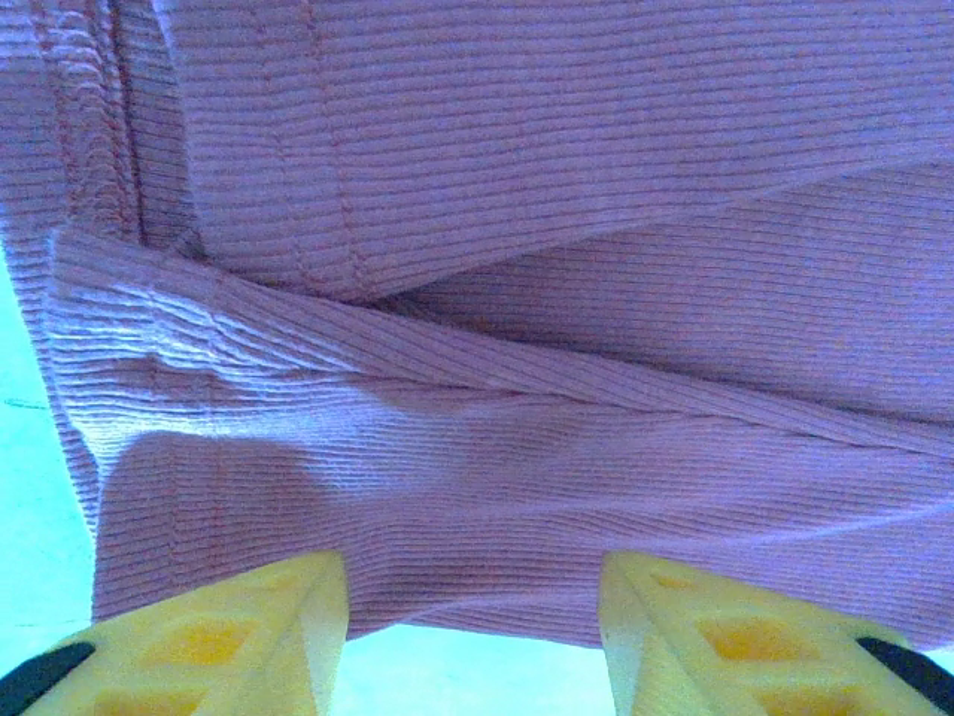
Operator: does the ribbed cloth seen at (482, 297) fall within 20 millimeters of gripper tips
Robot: no
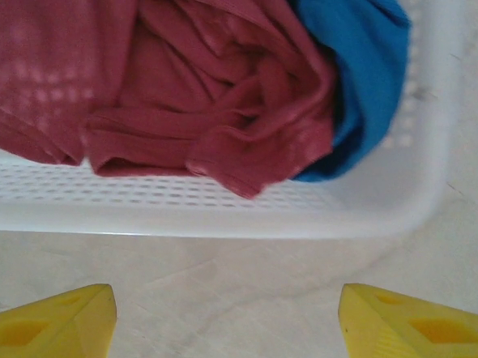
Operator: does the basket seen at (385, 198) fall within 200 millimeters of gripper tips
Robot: yes
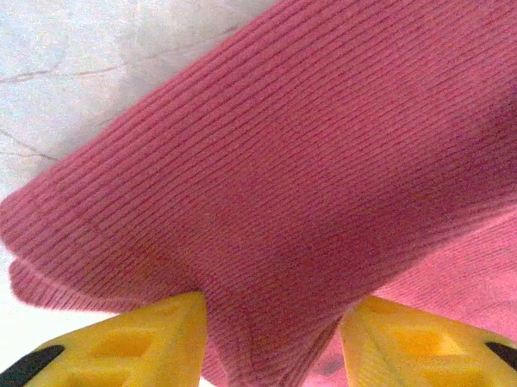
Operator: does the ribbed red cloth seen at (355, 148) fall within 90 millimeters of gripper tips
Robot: yes
